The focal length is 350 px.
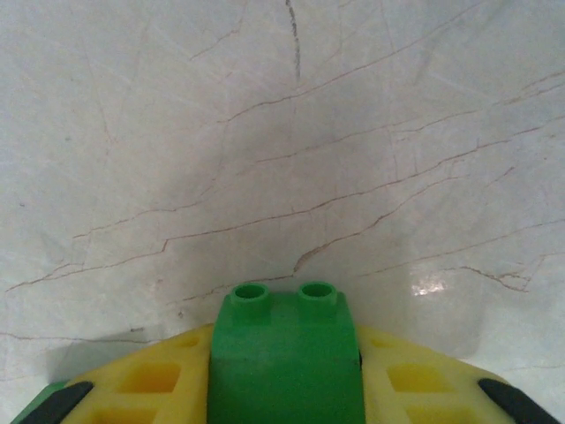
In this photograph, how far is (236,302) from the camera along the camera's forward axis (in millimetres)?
78

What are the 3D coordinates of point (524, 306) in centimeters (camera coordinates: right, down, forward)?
(6.3, 2.4, 8.8)

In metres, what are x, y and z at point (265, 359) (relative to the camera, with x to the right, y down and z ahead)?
(-0.003, 0.030, 0.072)

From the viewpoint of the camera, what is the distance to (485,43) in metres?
0.074

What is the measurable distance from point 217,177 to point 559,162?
0.261 ft

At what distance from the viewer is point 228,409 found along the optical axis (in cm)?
7.2

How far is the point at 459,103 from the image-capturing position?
77mm

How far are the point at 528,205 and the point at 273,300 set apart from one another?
6.5 centimetres

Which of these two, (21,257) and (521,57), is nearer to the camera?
(521,57)

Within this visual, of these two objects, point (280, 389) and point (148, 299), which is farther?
point (148, 299)

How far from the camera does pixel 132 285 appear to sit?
0.095 m

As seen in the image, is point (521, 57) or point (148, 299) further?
point (148, 299)

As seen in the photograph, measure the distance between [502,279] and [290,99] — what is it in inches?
2.72

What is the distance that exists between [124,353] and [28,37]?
0.086 meters

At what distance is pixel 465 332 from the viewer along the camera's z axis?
91 millimetres

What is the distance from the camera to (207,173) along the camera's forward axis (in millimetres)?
85

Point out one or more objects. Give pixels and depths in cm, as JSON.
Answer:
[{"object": "tabletop", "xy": [265, 132], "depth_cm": 8.2}]

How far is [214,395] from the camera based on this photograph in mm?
68
